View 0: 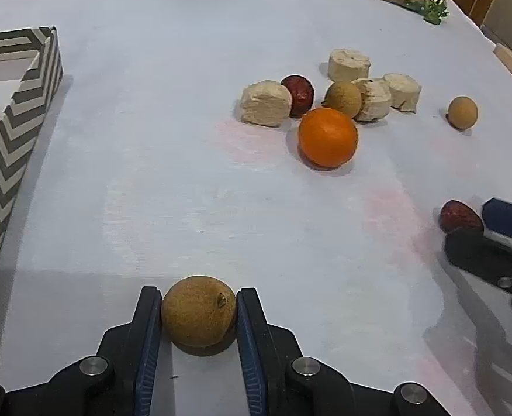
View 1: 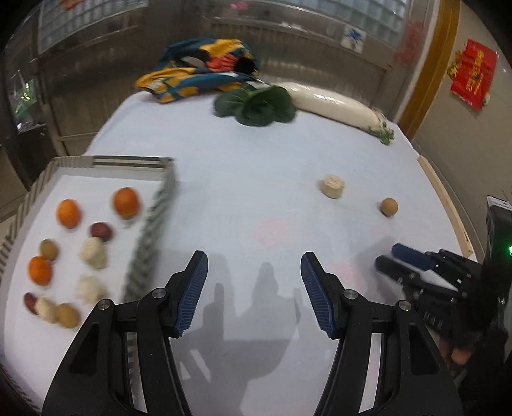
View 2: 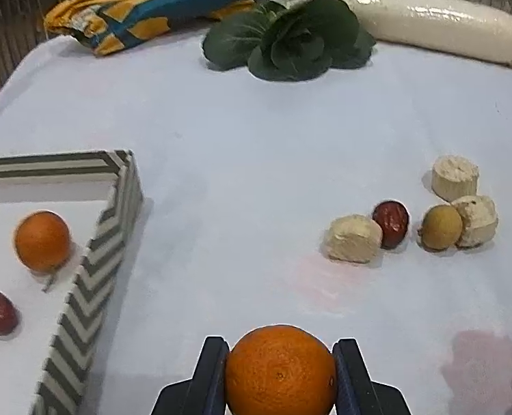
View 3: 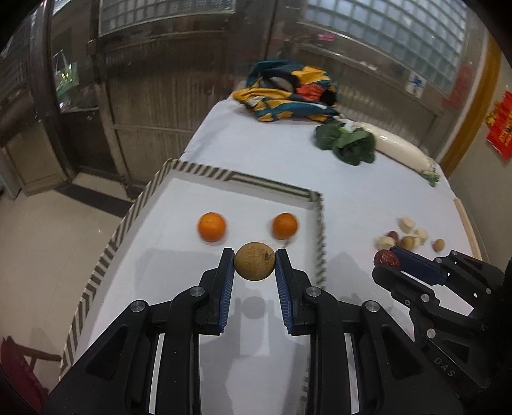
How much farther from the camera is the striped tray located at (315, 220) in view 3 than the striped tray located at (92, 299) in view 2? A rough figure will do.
8 cm

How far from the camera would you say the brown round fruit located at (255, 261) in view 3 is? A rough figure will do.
11 cm

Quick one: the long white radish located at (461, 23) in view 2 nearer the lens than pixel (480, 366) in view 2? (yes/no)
no

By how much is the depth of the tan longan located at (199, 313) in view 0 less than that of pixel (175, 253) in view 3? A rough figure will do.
10 cm

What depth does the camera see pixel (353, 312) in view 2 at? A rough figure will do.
19 cm

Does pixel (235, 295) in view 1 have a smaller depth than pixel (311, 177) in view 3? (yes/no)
yes

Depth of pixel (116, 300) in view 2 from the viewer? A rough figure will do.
20 cm

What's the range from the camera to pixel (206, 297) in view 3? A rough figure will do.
8 cm

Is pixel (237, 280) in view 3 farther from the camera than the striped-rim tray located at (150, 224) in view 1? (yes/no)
yes

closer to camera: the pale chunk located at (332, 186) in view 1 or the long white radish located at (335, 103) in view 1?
the pale chunk

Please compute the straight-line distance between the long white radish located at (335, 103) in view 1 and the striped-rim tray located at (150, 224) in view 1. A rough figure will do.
45 cm

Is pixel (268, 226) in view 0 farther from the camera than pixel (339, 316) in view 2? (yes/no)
no

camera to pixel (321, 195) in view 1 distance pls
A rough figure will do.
25 cm

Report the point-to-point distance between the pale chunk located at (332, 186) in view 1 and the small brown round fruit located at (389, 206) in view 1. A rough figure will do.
10 cm

